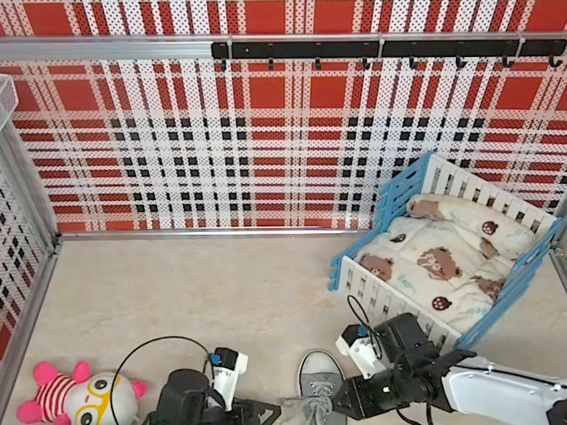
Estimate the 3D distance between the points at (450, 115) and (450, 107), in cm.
1.6
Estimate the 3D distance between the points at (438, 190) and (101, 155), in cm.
71.4
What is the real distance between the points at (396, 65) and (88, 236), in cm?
79.7
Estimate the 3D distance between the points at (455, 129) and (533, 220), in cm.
24.3
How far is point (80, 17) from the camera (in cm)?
89.1
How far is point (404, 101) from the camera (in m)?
1.033
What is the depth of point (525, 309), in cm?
109.5
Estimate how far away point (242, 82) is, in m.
0.997
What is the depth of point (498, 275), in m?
1.041
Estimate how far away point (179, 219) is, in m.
1.284
